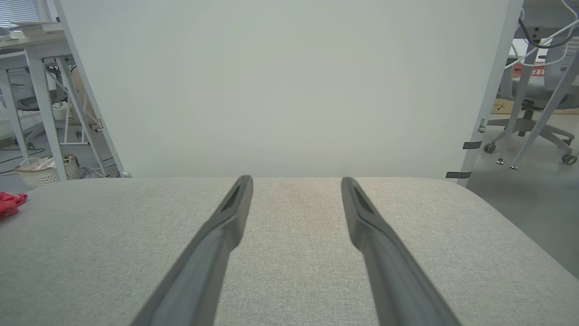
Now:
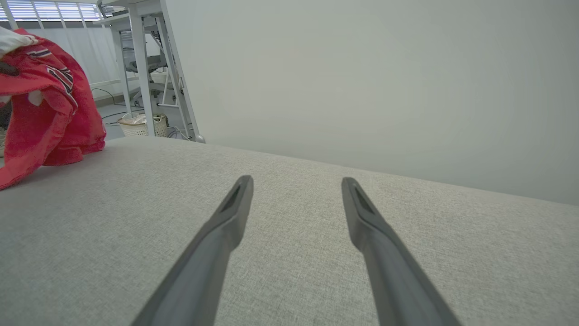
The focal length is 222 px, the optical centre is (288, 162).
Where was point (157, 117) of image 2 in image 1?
[65, 159]
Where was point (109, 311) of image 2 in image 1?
[108, 291]
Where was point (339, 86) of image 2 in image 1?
[247, 117]
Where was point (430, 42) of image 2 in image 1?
[300, 86]
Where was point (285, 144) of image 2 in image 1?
[212, 166]
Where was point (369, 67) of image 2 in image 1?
[265, 103]
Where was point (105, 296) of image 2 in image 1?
[101, 286]
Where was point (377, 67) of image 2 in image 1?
[271, 103]
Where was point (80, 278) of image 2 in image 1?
[74, 283]
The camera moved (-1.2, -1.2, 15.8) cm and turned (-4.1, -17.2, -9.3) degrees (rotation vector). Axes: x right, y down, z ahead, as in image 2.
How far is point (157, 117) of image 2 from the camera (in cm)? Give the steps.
Match in image 1: (65, 159)
Lens distortion: too large to triangulate
Depth by eye ≈ 141.7 cm
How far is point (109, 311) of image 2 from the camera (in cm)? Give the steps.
Match in image 1: (108, 291)
Lens distortion: too large to triangulate
Depth by eye ≈ 16.5 cm
